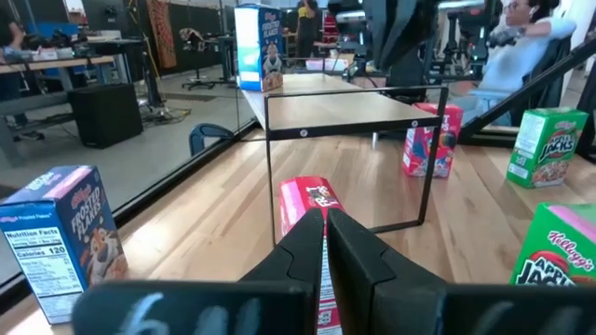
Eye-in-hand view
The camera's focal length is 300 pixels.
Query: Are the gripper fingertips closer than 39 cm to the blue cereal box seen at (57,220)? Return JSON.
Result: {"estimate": true}
